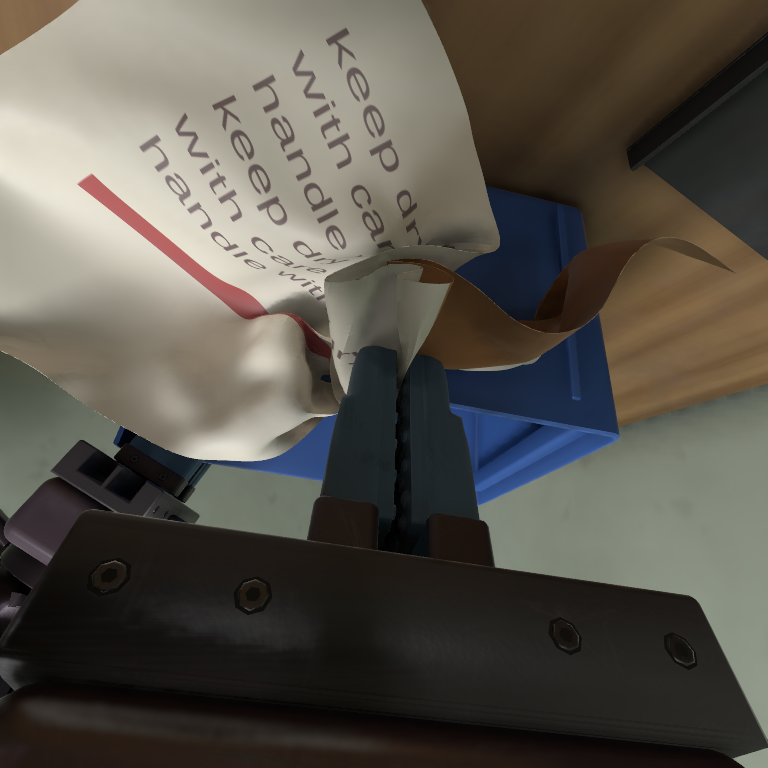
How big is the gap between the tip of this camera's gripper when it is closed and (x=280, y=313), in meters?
0.048

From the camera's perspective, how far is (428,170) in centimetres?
10.9

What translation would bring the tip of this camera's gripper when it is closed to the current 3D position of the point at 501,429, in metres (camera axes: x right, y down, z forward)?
(0.073, 0.024, 0.149)

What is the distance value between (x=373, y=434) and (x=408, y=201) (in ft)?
0.201

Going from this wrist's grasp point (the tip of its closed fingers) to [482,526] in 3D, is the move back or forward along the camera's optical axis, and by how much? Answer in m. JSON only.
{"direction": "back", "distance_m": 0.052}

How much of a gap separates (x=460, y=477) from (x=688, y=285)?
0.261 meters

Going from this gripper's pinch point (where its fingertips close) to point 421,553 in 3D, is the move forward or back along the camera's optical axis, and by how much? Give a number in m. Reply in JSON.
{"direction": "back", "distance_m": 0.052}

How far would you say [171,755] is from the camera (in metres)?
0.044

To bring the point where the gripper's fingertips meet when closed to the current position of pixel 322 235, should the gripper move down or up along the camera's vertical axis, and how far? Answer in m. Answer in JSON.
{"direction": "up", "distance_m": 0.044}

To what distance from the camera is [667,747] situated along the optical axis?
0.186 feet

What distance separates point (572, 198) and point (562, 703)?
0.745 ft

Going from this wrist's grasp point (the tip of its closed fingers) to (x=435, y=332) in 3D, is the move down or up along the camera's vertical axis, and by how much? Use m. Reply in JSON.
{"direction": "up", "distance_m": 0.019}

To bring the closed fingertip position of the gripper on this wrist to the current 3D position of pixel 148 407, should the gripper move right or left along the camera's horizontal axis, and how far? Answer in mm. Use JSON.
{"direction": "left", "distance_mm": 74}

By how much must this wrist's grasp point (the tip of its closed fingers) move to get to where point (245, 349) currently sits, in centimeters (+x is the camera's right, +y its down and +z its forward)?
(-4.8, -1.7, 2.0)

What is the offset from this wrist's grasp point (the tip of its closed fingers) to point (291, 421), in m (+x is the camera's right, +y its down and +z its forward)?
(-0.029, 0.006, 0.004)

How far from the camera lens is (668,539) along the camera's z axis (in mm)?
402

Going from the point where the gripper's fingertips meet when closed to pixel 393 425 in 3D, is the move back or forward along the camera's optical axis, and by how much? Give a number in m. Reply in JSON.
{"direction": "back", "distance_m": 0.035}

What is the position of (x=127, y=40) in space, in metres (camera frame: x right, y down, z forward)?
(-0.060, -0.080, 0.103)

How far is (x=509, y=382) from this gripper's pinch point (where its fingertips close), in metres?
0.061

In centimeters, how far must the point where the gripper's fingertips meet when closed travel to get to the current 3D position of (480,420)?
20.2
